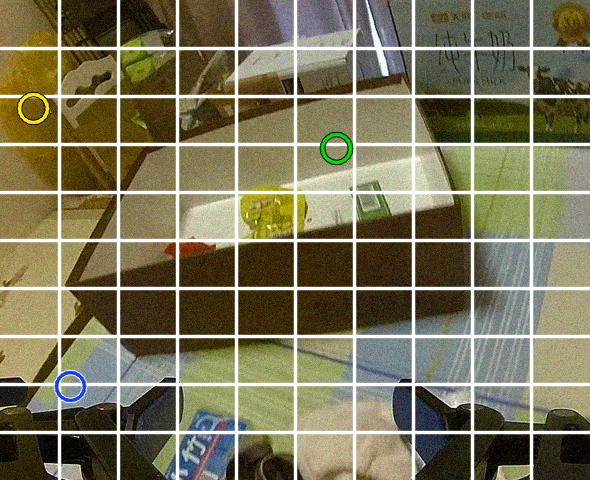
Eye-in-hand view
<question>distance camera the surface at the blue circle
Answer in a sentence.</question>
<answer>Seen from the camera, the surface at the blue circle lies at a depth of 41.5 centimetres.</answer>
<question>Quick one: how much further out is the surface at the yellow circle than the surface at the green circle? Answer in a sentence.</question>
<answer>The surface at the yellow circle is more remote from the camera than the surface at the green circle by 75.2 centimetres.</answer>
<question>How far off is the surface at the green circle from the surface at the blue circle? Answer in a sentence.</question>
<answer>The real-world distance between the surface at the blue circle and the surface at the green circle is approximately 42.8 centimetres.</answer>
